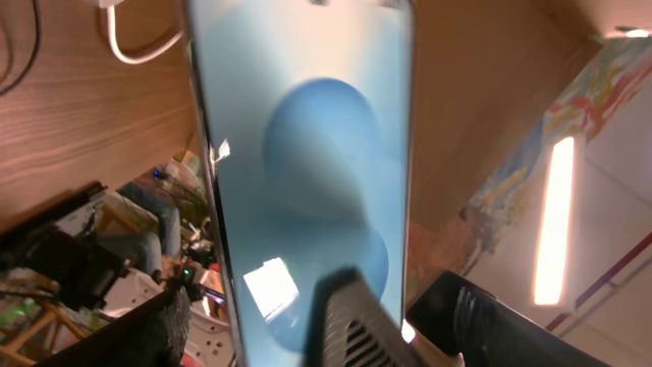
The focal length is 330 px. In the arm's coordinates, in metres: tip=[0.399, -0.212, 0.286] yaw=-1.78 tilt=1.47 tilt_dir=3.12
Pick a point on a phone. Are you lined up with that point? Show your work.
Phone: at (302, 61)
Where the gripper would land, going straight down: (225, 250)
Gap right in the image ≈ 0.055 m
Gap up in the image ≈ -0.016 m, ignoring height (the point only appears above the landing spot because of the viewpoint)
Image right, in the arm's axes = (cos(yaw), sin(yaw)) = (cos(-1.78), sin(-1.78)) = (-0.208, -0.978)
Image up, in the arm's axes = (-sin(yaw), cos(yaw)) = (0.978, -0.208)
Move = gap right × image right + gap up × image up = 0.055 × (-0.208, -0.978) + (-0.016) × (0.978, -0.208) = (-0.027, -0.050) m
New position = tip + move = (0.399, -0.212) + (-0.027, -0.050) = (0.372, -0.262) m
Distance to move = √((-0.027)² + (-0.050)²) = 0.057 m
Lined up (within 0.02 m)? 0.057 ≥ 0.02, so no
